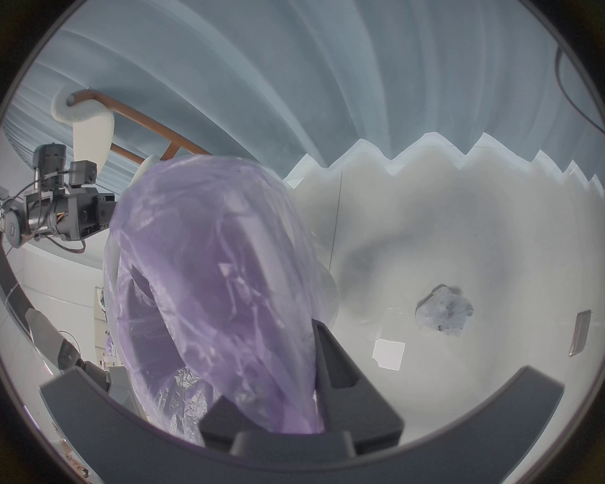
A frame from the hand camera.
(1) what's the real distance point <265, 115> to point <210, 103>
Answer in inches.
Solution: distance from point <265, 115> to point <210, 103> is roughly 6.1 inches
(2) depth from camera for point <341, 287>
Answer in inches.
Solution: In camera coordinates, point <341, 287> has a depth of 15.8 inches.
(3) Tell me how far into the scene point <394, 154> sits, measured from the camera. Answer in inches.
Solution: Relative to the camera, point <394, 154> sits at a depth of 14.6 inches.
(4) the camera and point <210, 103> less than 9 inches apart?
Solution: No
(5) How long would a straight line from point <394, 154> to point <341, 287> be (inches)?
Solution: The straight-line distance between point <394, 154> and point <341, 287> is 15.0 inches.
